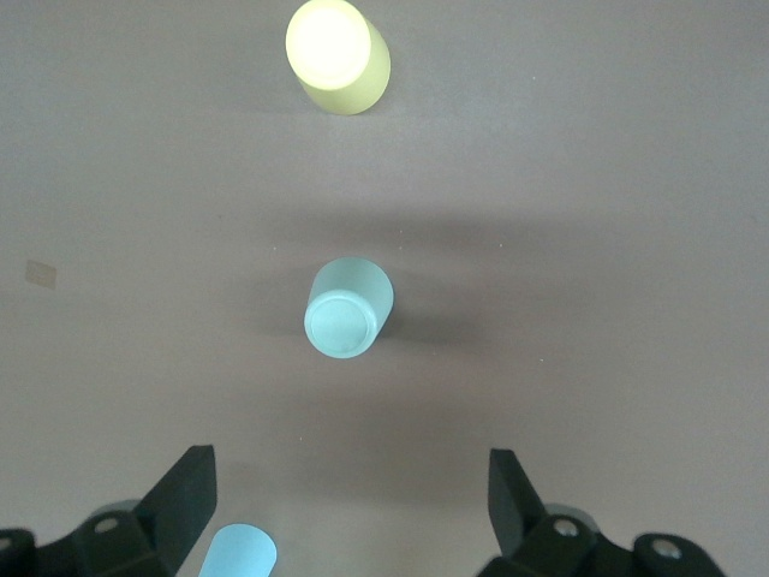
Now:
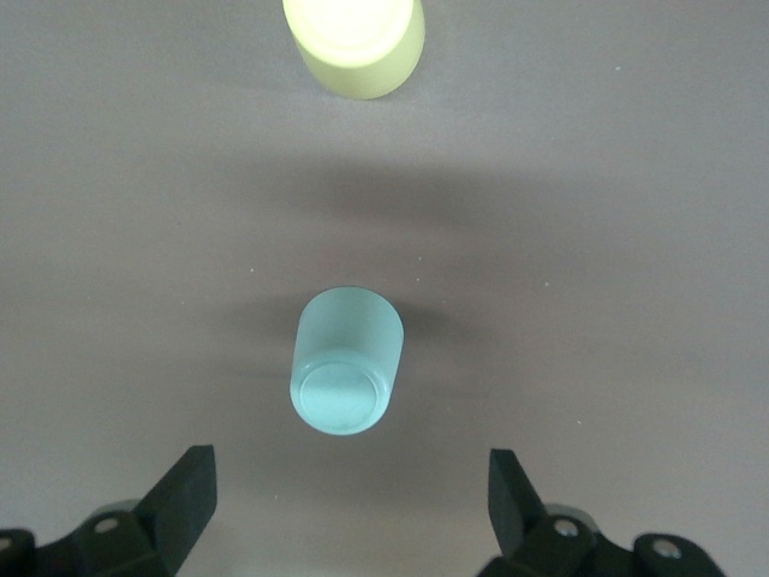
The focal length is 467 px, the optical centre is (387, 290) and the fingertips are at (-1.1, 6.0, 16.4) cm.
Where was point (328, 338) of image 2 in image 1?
[332, 284]
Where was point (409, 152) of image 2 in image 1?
[386, 150]
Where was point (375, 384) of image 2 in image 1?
[367, 317]
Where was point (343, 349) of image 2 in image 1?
[342, 289]
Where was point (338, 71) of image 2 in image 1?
[326, 93]
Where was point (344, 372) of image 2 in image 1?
[342, 305]
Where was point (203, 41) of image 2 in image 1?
[234, 81]
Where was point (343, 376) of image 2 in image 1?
[342, 308]
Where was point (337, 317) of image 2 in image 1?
[339, 274]
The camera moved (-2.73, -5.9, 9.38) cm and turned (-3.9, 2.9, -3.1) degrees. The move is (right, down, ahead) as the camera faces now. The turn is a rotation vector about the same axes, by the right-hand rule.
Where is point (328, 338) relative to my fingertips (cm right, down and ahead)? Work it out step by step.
Match in image 1: (332, 284)
Lens distortion: small
Corrected for the turn = (332, 284) rotated by (3.9, -2.9, 3.1) degrees = (309, 248)
Parallax in y = 248 - 338 = -90 px
Pixels from centre = 248 - 290 = -42 px
Depth = (focal length · move down - pixels from centre · move ahead) / parallax = (467 · (-5.9) - (-42) · 9.38) / (-90) = (-2755.3 - (-393.96)) / (-90) = -2361.34 / (-90) = 26.2 cm
Right of the camera = (x - centre x) · depth / focal length = (328 - 387) · 26.2 / 467 = -3.3 cm
Down from the camera = (y - centre y) · depth / focal length = (338 - 290) · 26.2 / 467 = 2.7 cm
From the fingertips = (right, down, depth) - fingertips = (-3.3, 2.7, 26.2) - (-1.1, 6.0, 16.4) = (-2.2, -3.3, 9.8) cm
Between the fingers? no
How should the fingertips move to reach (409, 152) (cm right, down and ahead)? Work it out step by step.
Match in image 1: (386, 150)
Lens distortion: small
Corrected for the turn = (386, 150) rotated by (3.9, -2.9, 3.1) degrees = (371, 114)
Parallax in x = 371 - 409 = -38 px
Pixels from centre = 371 - 387 = -16 px
Depth = (focal length · move right - pixels from centre · move ahead) / parallax = (467 · (-2.73) - (-16) · 9.38) / (-38) = (-1274.91 - (-150.08)) / (-38) = -1124.83 / (-38) = 29.6 cm
Right of the camera = (x - centre x) · depth / focal length = (409 - 387) · 29.6 / 467 = 1.4 cm
Down from the camera = (y - centre y) · depth / focal length = (152 - 290) · 29.6 / 467 = -8.7 cm
From the fingertips = (right, down, depth) - fingertips = (1.4, -8.7, 29.6) - (-1.1, 6.0, 16.4) = (2.5, -14.7, 13.2) cm
Between the fingers? no
